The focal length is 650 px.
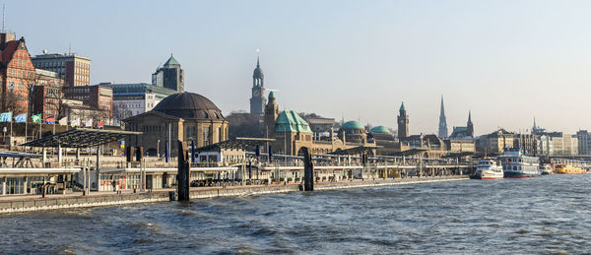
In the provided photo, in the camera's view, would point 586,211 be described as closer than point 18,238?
No

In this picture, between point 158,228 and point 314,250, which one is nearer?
point 314,250

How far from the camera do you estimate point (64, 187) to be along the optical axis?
7356 centimetres

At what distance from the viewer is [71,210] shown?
6419cm

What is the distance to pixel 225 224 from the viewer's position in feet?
194

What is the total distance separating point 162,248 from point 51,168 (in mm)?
32810

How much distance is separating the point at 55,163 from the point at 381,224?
128 feet

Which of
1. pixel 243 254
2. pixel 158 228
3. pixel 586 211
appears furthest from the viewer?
pixel 586 211

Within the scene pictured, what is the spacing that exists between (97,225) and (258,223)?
47.7ft

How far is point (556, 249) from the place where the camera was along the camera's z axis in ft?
158

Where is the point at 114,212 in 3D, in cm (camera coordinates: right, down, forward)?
(-1797, 842, 6450)

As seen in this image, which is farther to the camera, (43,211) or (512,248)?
(43,211)

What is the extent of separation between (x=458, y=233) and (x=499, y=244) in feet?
19.4

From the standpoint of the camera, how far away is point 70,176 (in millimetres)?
77938

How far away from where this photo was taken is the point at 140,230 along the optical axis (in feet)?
175

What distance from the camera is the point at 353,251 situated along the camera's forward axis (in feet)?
151

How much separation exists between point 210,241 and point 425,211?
1353 inches

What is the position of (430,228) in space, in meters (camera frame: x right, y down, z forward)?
(12.30, 9.21, 58.91)

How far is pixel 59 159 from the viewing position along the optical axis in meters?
77.9

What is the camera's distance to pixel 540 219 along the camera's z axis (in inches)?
2680

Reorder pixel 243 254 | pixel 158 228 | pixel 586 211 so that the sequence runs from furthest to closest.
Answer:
pixel 586 211 → pixel 158 228 → pixel 243 254

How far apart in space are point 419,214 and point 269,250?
30.5 meters

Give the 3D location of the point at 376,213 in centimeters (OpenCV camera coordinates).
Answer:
(918, 968, 7331)
